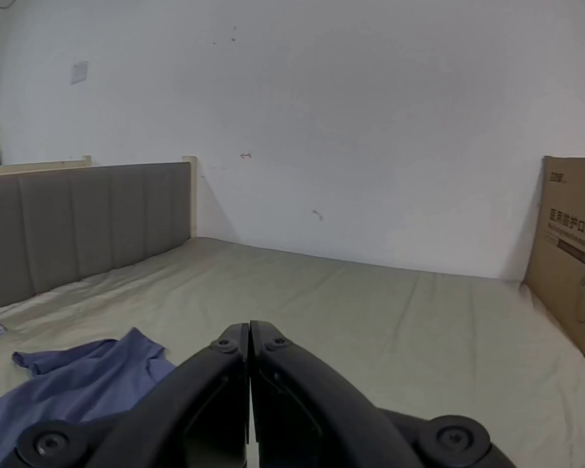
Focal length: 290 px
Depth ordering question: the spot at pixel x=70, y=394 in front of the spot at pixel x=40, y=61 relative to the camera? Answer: yep
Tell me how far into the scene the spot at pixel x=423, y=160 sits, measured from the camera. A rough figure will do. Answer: About 100 centimetres.
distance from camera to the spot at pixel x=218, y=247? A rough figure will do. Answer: It's about 120 centimetres away.
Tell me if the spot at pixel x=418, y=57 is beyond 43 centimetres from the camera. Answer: yep
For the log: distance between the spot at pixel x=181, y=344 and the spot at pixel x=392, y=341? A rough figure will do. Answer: Around 48 centimetres.
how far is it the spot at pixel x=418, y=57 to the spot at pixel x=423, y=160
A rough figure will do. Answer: My estimate is 40 centimetres.
